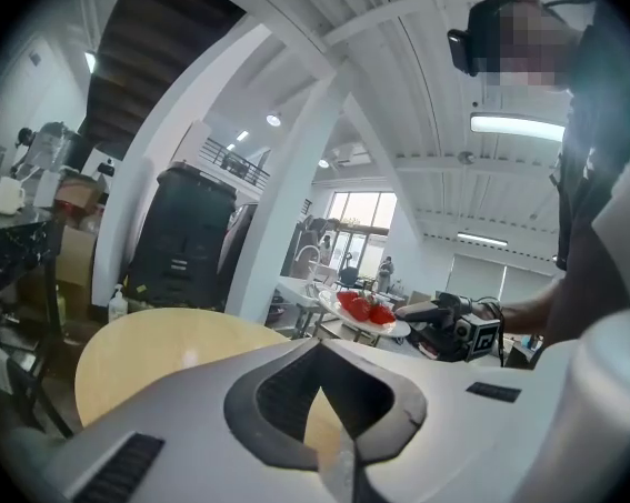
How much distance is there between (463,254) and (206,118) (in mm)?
9453

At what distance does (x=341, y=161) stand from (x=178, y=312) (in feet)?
22.135

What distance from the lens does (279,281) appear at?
111.9 cm

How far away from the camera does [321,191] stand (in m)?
7.217

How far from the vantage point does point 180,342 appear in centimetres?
32.5

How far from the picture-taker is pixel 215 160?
16.744 ft

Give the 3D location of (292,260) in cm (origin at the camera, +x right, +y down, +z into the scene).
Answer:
(-21.6, 8.6, 161.8)

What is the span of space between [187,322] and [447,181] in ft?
11.073

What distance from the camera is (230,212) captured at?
3.776 feet

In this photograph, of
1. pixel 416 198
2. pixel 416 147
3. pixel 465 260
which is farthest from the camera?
pixel 465 260

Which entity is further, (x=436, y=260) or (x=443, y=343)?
(x=436, y=260)

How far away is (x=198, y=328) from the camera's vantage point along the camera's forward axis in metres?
0.416

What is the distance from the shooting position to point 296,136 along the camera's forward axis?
3.414 ft

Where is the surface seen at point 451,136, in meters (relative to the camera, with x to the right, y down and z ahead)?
(1.587, -1.372, 1.381)

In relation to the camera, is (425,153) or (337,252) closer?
(425,153)

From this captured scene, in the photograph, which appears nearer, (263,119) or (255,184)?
(263,119)

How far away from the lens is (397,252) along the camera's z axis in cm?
525.0

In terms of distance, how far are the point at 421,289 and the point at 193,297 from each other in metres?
5.579

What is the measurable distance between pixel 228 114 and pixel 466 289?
9.633m

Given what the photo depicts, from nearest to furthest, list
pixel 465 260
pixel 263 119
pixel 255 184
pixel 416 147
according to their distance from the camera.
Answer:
pixel 416 147
pixel 465 260
pixel 263 119
pixel 255 184

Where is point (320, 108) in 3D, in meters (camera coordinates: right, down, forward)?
(0.030, -1.050, 1.006)

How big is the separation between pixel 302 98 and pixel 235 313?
558.8 centimetres

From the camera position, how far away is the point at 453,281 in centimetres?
416.6
